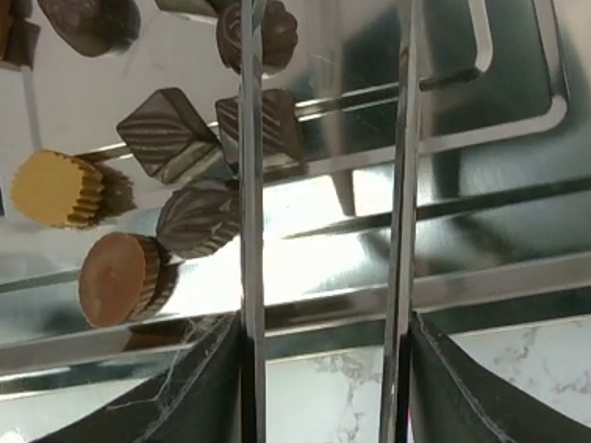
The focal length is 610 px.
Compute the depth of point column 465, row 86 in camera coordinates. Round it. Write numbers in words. eight inches
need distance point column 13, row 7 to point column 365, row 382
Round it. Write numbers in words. eight inches
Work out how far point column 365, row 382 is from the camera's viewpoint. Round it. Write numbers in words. eight inches
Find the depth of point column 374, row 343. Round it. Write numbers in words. eight inches
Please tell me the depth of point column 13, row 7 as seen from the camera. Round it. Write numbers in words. ten inches
